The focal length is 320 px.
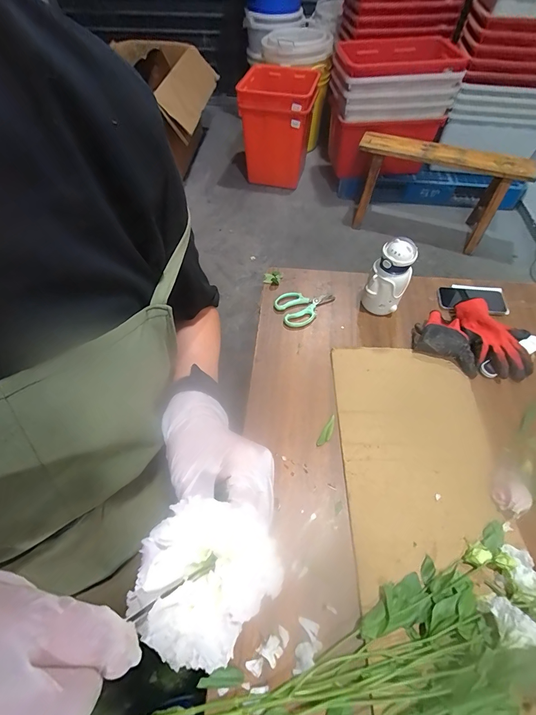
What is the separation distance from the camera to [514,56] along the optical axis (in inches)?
47.95

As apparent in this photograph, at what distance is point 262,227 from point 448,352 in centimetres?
173.5

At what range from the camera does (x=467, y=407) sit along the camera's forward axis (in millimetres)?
649

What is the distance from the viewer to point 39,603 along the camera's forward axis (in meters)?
0.123

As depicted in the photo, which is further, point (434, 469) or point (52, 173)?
point (434, 469)

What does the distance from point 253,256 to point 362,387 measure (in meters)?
1.407

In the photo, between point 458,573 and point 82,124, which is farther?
point 458,573

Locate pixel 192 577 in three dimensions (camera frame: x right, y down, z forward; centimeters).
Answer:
(-4.2, 12.3, 17.9)

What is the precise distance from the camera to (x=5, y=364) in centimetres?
19.8

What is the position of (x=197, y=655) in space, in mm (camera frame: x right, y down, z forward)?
(-36, 153, 165)

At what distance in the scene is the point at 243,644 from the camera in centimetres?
45.9

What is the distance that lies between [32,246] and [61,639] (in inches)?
7.64

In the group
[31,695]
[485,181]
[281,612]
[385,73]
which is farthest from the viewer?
[485,181]

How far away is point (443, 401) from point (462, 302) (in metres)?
0.243

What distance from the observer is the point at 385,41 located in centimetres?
166.6

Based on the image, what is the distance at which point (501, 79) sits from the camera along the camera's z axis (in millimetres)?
1335

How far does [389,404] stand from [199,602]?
1.838ft

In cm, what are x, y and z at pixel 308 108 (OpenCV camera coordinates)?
(21.8, -134.7, 173.8)

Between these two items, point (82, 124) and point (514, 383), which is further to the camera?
point (514, 383)

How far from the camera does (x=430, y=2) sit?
57.44 inches

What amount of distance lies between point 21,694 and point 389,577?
529 millimetres

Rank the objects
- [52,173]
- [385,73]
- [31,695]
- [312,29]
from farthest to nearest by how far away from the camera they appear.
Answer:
1. [312,29]
2. [385,73]
3. [52,173]
4. [31,695]

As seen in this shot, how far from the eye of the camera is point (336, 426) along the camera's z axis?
631 millimetres
